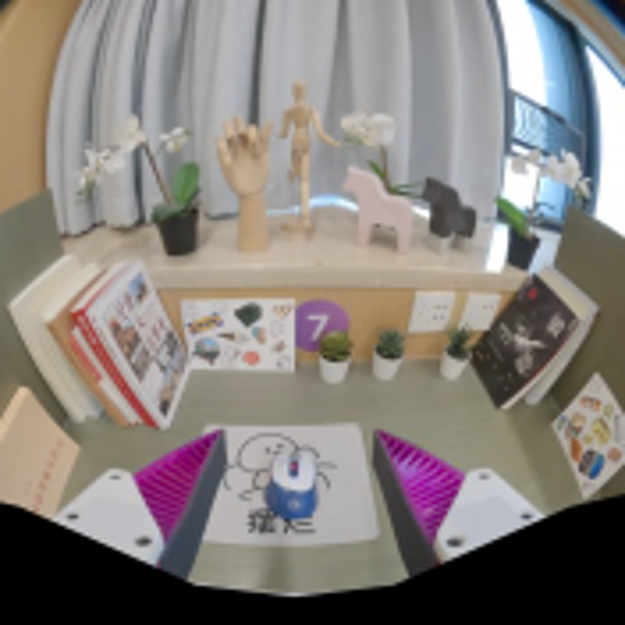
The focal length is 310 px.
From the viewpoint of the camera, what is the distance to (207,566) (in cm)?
27.4

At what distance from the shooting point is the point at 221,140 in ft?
1.419

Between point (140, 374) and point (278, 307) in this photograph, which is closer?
point (140, 374)

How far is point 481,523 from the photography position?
0.065m

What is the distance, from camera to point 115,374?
15.18 inches

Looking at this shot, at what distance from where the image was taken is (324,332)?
0.585 metres

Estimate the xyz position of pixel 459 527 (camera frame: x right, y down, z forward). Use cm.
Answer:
(4.5, 6.3, 6.7)

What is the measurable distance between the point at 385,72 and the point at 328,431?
86.9 centimetres

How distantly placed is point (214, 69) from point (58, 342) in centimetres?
68.6

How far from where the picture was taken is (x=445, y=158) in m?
0.748

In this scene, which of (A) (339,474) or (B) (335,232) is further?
(B) (335,232)

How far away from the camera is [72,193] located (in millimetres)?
627

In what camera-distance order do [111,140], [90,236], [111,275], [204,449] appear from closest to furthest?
[204,449] → [111,275] → [111,140] → [90,236]

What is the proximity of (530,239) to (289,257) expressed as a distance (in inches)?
20.56

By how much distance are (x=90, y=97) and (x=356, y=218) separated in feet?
2.868

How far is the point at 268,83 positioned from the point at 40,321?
2.347 feet

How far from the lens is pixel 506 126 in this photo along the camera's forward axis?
0.788m

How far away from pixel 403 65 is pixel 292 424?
88.0 cm

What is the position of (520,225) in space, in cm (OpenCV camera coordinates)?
(44.8, -18.6, 53.6)

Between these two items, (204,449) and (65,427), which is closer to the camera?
(204,449)

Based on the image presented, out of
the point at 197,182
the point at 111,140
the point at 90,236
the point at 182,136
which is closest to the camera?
the point at 182,136

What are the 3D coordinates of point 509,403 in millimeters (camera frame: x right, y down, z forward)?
(388, 174, 498)

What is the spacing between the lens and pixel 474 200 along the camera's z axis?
0.831m
